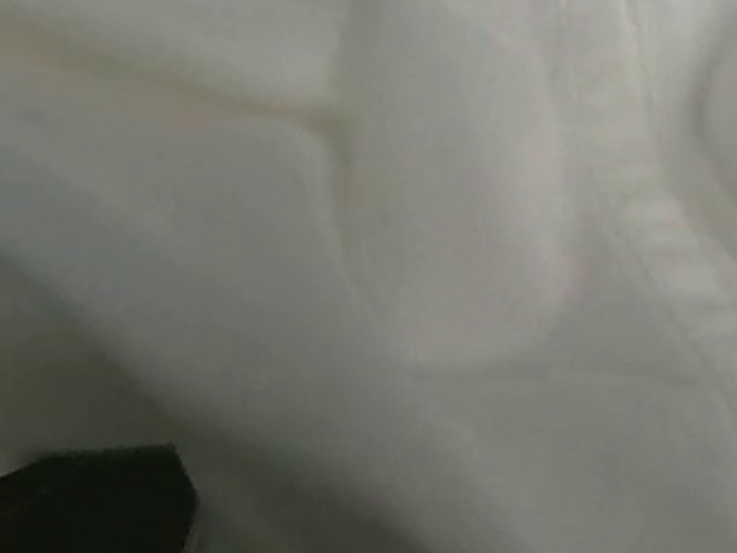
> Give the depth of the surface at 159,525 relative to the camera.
Maybe 13.3 centimeters.
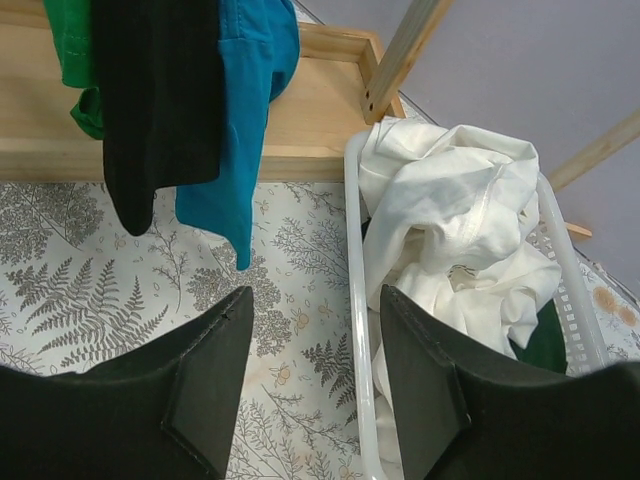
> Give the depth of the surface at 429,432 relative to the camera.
Maybe 8.2 centimeters.
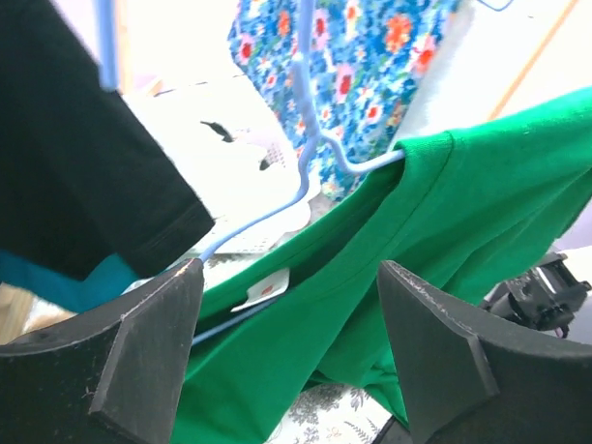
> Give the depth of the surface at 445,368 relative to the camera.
Maybe 8.3 centimeters.
